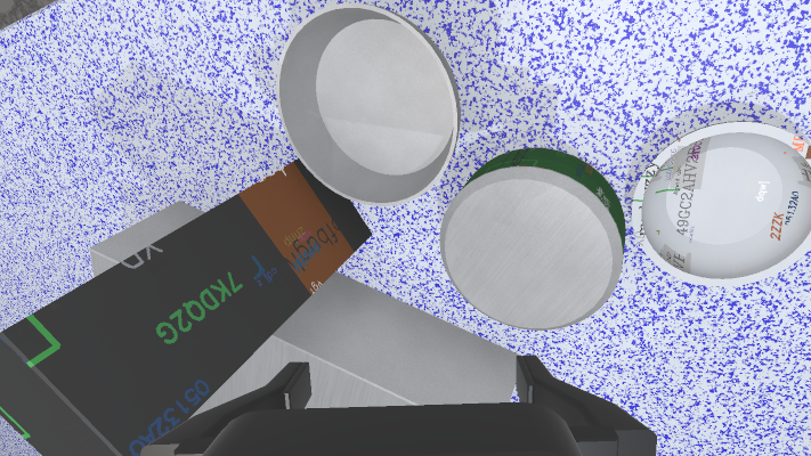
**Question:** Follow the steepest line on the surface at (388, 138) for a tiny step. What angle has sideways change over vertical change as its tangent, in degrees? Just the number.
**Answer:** 90

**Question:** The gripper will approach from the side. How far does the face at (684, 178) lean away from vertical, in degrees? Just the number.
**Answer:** 90

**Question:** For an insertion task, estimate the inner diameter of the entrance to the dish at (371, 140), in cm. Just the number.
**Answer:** 8.6

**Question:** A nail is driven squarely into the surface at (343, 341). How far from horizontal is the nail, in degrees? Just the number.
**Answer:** 0

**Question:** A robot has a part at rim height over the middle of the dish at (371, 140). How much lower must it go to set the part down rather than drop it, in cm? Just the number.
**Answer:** 2.2

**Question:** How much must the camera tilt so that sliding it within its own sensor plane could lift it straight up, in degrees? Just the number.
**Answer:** 55

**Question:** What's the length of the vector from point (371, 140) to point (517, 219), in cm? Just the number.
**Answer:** 8.9

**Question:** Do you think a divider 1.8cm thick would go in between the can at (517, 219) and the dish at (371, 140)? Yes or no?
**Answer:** no

